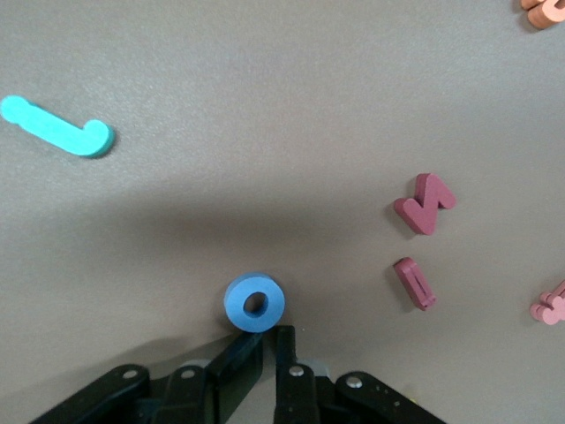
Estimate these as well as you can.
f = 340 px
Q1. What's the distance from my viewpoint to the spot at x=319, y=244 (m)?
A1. 0.158 m.

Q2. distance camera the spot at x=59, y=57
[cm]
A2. 12.2 cm.

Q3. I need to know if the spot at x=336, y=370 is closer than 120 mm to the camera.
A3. No.

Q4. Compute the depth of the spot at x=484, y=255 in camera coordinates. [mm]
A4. 185 mm.

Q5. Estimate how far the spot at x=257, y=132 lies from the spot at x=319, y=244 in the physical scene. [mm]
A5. 57 mm.

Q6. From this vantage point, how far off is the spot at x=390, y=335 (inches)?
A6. 6.8 in.

